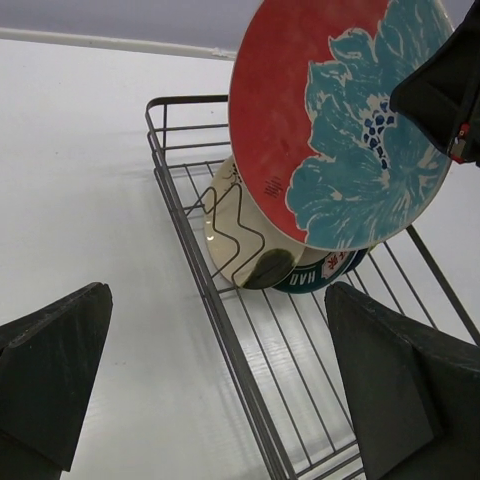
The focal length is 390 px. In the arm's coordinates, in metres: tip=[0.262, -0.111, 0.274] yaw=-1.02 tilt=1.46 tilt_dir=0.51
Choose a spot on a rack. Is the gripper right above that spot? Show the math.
Rack: pixel (272, 334)
Spot straight below the gripper: (141, 406)
Offset right in the picture: about 0.132 m
Offset up in the picture: about 0.081 m
Picture right, in the arm's axes = (cos(yaw), sin(yaw)) = (cos(-1.02), sin(-1.02)) = (0.523, -0.852)
Picture up, in the arm's axes = (-sin(yaw), cos(yaw)) = (0.852, 0.523)
Move = offset right * picture right + offset up * picture up = 0.132 * (0.523, -0.852) + 0.081 * (0.852, 0.523) = (0.138, -0.070) m
Goal = tip + move = (0.262, -0.111) + (0.138, -0.070) = (0.400, -0.181) m
Distance to move = sqrt(0.138^2 + (-0.070)^2) = 0.155 m
Lined up (within 0.02 m)? 0.155 >= 0.02, so no
